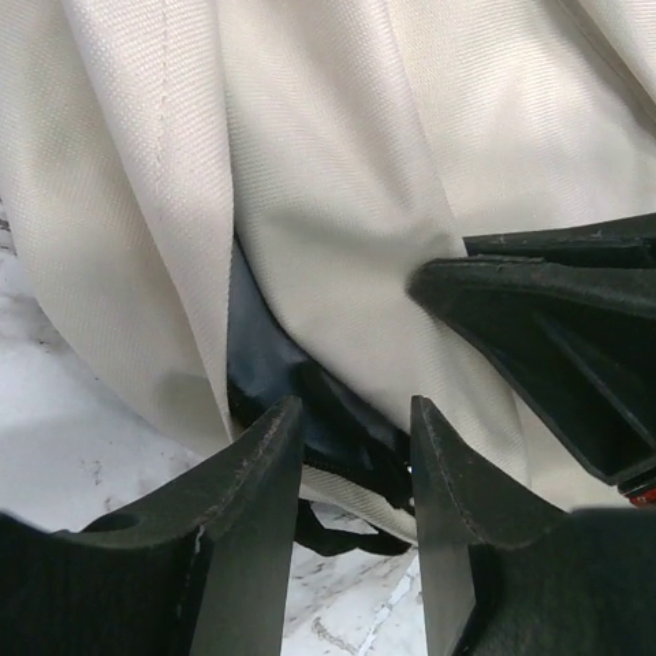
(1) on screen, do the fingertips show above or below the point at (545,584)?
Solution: above
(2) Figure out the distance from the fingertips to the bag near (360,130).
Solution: 0.072 metres
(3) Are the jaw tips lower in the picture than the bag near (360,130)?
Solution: yes
